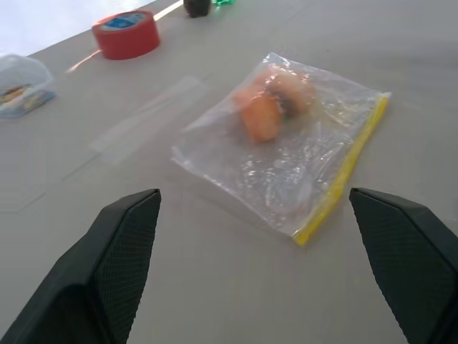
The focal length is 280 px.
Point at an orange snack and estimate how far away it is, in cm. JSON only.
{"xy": [261, 116], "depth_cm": 27.6}
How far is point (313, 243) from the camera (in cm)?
19.5
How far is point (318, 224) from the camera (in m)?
0.205
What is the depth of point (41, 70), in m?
0.412
